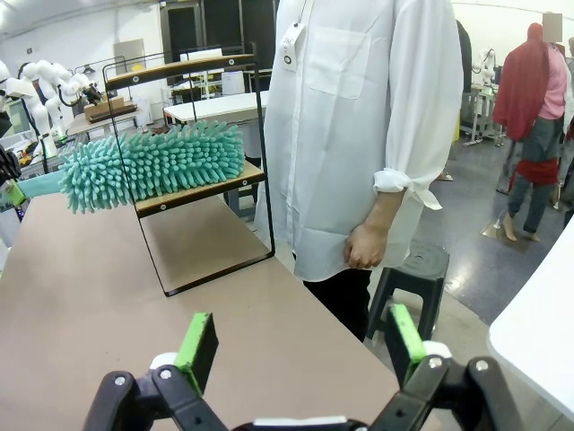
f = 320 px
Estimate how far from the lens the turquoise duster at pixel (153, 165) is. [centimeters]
44.0

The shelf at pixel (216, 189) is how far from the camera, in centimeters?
47.3

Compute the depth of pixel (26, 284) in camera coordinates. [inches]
20.5

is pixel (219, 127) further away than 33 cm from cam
yes

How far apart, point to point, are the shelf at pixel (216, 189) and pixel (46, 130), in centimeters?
226.5

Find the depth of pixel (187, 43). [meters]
5.573

